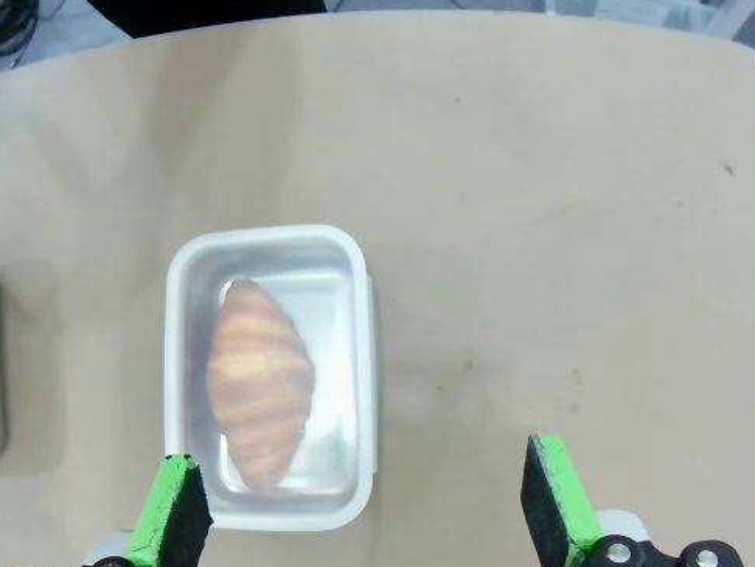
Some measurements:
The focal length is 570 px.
Operator: Which is the smaller object in reality, the golden bread roll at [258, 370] or the container at [311, 269]?
Options: the container | the golden bread roll
Robot: the golden bread roll
Operator: can you tell me if the golden bread roll is down or up from the container at [311, 269] in the picture?
Options: down | up
Robot: down
Operator: Would the golden bread roll have to shift to the right or to the left to be centred horizontally in the shot?
Options: left | right
Robot: right
